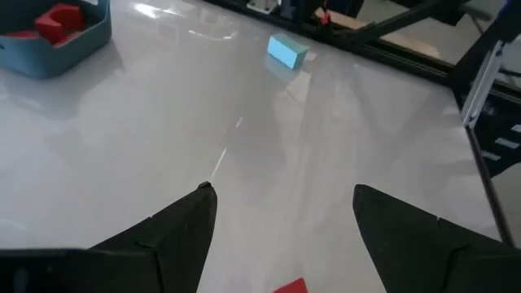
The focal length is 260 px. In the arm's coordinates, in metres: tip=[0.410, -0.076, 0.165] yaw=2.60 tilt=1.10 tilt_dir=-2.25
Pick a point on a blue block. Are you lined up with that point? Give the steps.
Blue block: at (286, 50)
Spot straight below the gripper: below the picture
Error right in the picture ≈ 0.058 m
Error up in the picture ≈ 0.361 m
Picture right, in the arm's axes = (cos(yaw), sin(yaw)) = (cos(2.60), sin(2.60)) = (-0.857, 0.516)
Picture up, in the arm's axes = (-sin(yaw), cos(yaw)) = (-0.516, -0.857)
Move = error right * picture right + error up * picture up = 0.058 * (-0.857, 0.516) + 0.361 * (-0.516, -0.857) = (-0.236, -0.279) m
Goal = tip + move = (0.410, -0.076) + (-0.236, -0.279) = (0.174, -0.355) m
Distance to move = sqrt((-0.236)^2 + (-0.279)^2) = 0.365 m
Lined up (within 0.02 m)? 0.365 >= 0.02, so no
